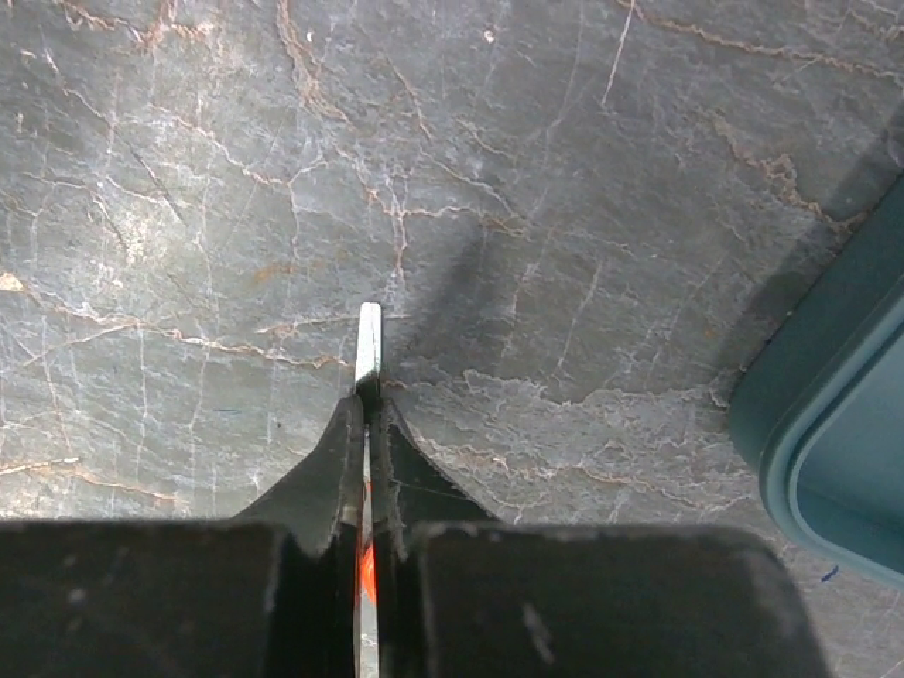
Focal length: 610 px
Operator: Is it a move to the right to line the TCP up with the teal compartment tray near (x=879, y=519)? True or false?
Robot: true
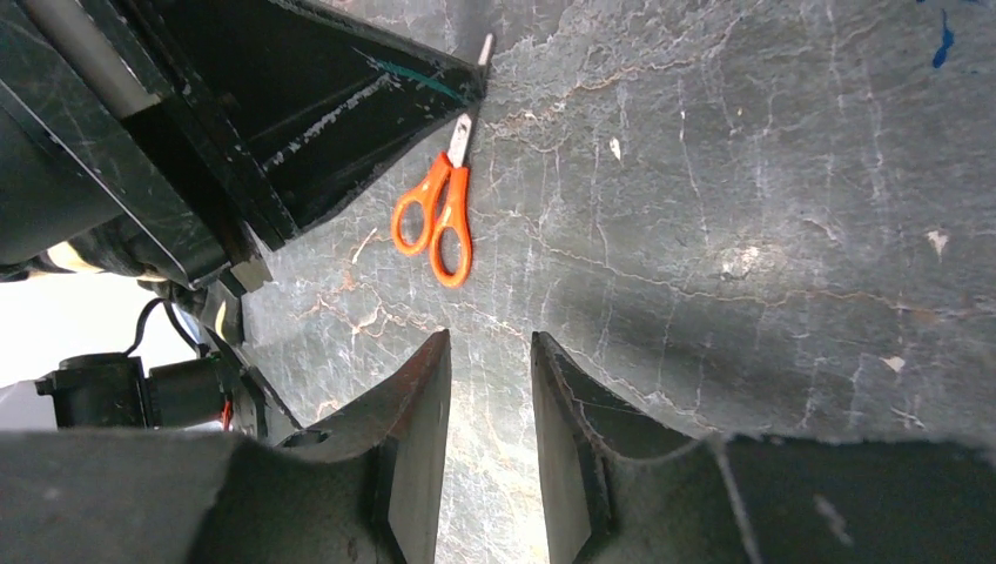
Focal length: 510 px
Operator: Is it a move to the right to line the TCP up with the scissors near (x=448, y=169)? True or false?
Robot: false
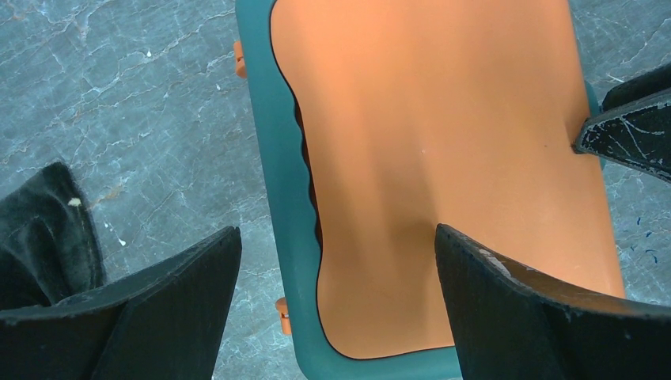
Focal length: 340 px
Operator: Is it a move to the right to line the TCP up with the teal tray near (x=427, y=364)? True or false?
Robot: true
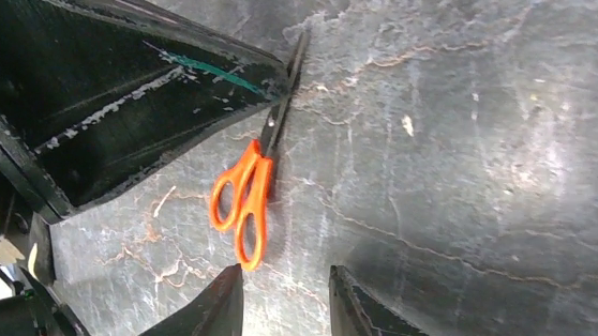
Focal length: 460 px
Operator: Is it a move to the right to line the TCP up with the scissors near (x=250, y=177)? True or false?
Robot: false
